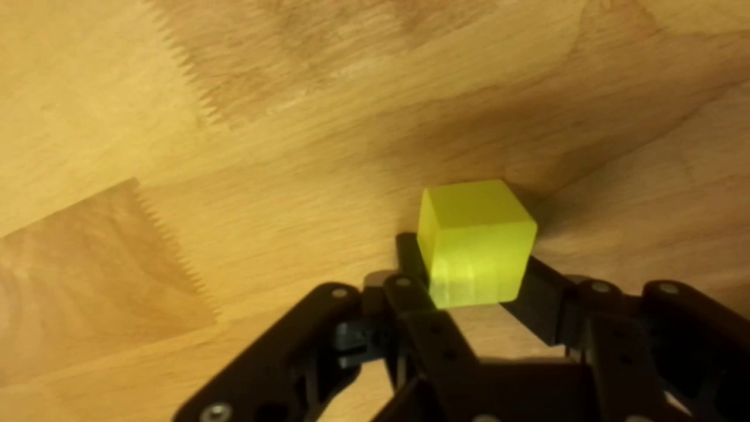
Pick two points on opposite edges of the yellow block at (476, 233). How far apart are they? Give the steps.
Physical size ≈ 4.1 cm
Edge pixels: (472, 182), (483, 304)
Size in pixels = √((483 − 472)² + (304 − 182)²) = 122 px
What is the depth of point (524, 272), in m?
0.134
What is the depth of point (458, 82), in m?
0.143
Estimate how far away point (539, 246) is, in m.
0.163
